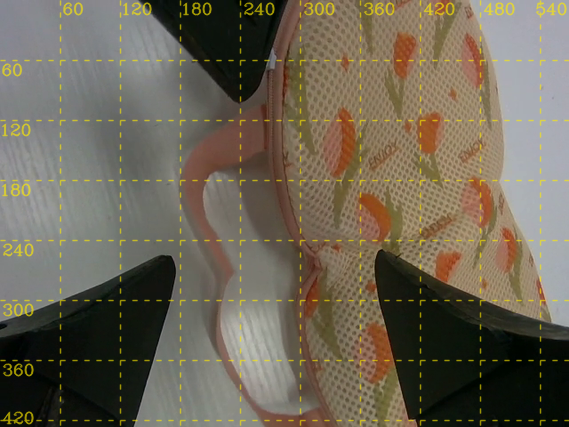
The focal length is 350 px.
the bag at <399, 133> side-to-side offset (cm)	6.4 right
